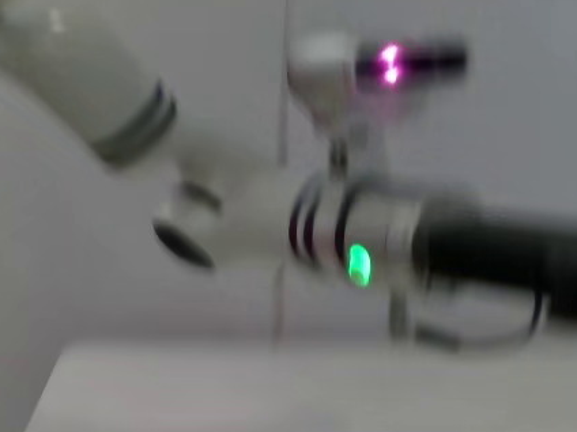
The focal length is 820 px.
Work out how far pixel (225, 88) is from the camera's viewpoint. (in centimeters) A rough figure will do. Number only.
74
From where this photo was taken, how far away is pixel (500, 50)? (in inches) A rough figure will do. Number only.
29
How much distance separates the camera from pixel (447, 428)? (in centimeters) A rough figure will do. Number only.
58
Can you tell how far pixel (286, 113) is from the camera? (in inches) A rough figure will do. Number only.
30
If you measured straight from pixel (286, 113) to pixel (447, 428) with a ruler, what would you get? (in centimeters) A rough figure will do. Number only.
32
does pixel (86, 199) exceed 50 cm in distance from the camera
yes
